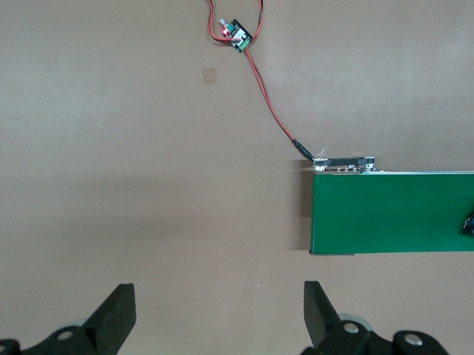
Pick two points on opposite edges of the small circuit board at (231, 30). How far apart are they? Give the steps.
Physical size: about 6.8 cm
Edges: (220, 19), (247, 46)
Size in the image = sqrt((247 - 220)^2 + (46 - 19)^2) = 38 px
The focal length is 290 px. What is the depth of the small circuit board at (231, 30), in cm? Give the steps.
Depth = focal length * physical size / size in the image = 290 * 6.8 / 38 = 51.9 cm
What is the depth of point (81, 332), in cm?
10.6
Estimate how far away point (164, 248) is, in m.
0.60
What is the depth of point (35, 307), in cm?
61.7
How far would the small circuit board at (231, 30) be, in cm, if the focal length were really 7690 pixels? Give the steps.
Depth = focal length * physical size / size in the image = 7690 * 6.8 / 38 = 1376.1 cm
